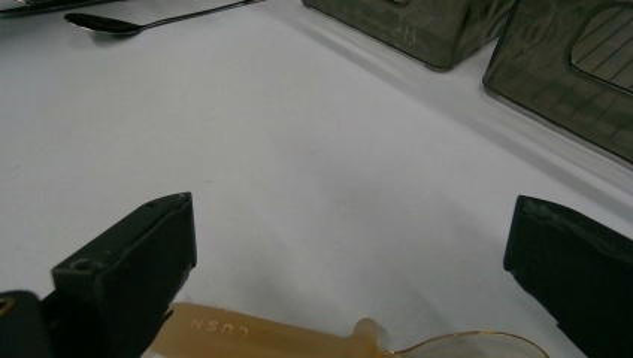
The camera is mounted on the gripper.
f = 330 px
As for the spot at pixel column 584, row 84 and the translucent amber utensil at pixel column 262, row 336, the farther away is the spot at pixel column 584, row 84.
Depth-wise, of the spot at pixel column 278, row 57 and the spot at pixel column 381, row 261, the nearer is the spot at pixel column 381, row 261.
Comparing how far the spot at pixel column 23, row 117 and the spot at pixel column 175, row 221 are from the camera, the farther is the spot at pixel column 23, row 117.
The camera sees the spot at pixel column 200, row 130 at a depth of 18.7 cm.
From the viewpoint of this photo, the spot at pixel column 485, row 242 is 13.1 cm away.
